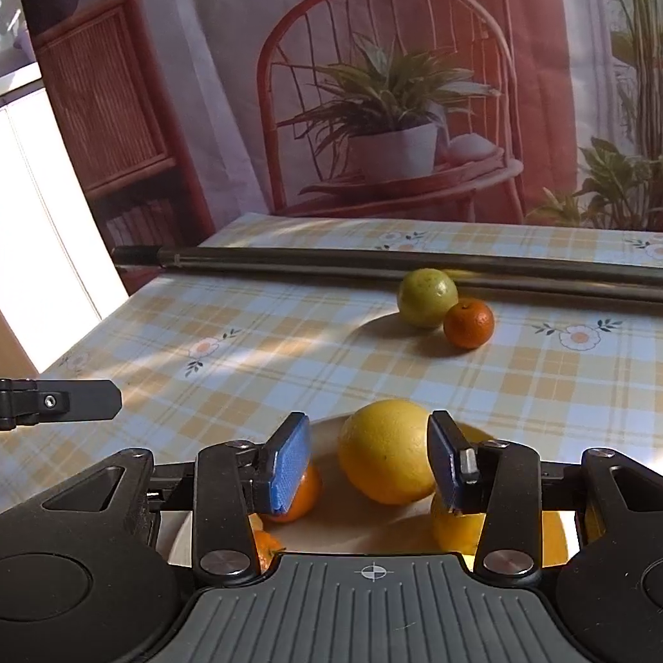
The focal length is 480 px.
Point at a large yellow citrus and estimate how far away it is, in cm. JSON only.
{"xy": [381, 450], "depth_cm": 22.4}
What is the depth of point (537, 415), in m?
0.283
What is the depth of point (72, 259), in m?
1.179
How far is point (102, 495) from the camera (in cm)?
7.1
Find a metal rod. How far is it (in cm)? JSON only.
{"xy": [570, 279], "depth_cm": 36.2}
